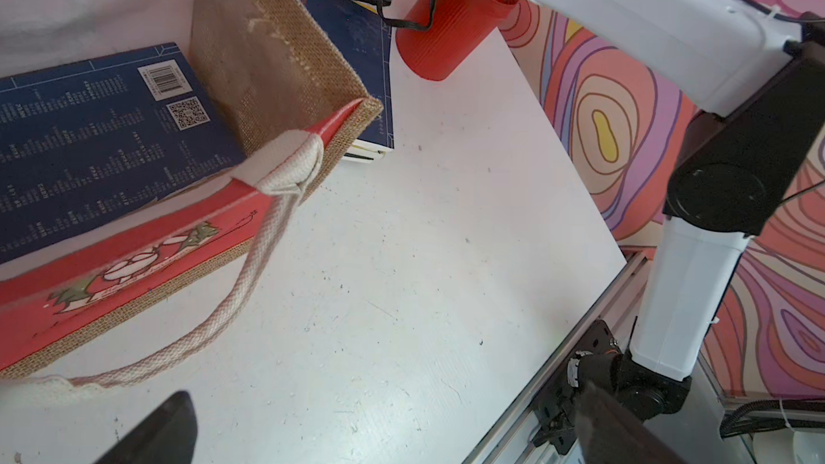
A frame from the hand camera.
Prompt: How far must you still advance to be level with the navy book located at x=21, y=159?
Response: about 6.9 in

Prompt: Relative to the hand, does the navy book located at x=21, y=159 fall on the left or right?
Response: left

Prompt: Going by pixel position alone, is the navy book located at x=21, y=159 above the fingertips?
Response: yes

